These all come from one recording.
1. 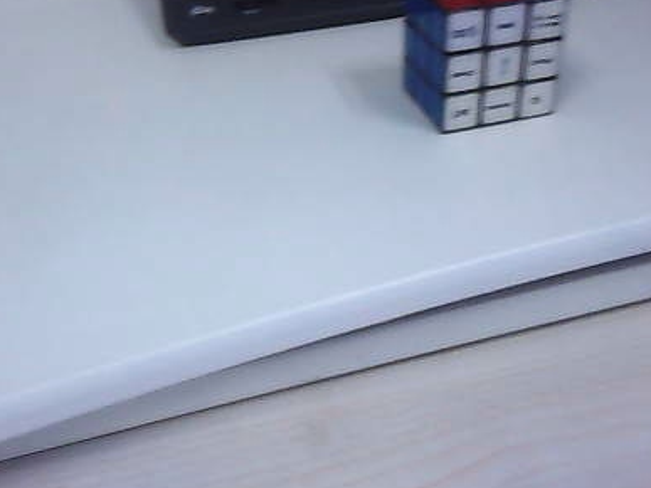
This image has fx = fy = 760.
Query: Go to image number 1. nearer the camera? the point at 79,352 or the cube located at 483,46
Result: The point at 79,352
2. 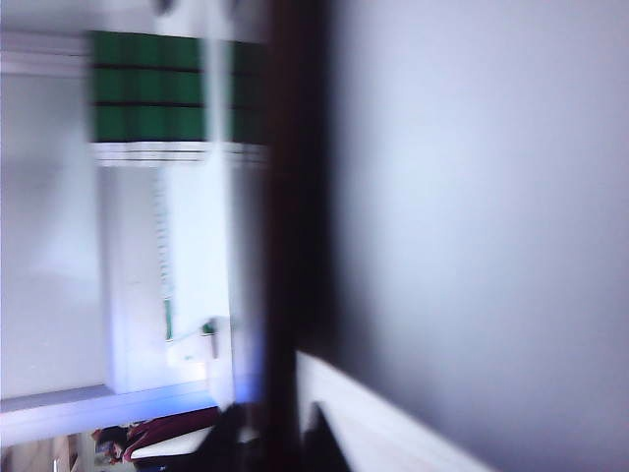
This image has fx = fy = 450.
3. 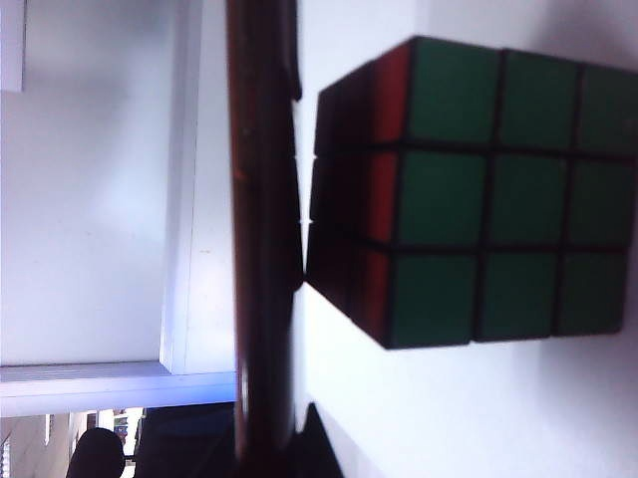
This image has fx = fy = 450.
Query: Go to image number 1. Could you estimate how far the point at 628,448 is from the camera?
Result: 271 mm
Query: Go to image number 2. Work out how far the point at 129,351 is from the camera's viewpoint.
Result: 736 mm
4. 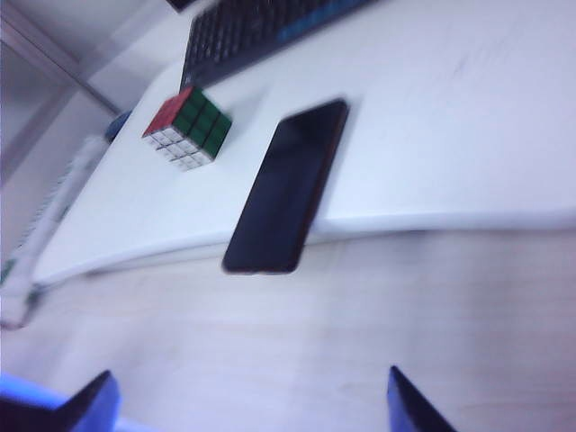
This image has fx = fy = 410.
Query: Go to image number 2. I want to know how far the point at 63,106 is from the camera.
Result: 769 mm
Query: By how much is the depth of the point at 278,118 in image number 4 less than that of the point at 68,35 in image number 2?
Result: 333 mm
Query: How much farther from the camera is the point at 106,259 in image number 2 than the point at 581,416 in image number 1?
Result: 459 mm
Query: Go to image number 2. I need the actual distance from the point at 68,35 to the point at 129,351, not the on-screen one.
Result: 524 mm
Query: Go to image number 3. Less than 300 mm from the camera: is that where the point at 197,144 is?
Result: No
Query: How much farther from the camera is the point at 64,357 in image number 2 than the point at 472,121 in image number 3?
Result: 633 mm
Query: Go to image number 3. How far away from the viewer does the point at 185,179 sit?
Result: 619 mm
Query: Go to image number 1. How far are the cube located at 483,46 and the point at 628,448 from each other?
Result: 176 mm
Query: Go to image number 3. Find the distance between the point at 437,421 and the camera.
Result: 176 mm
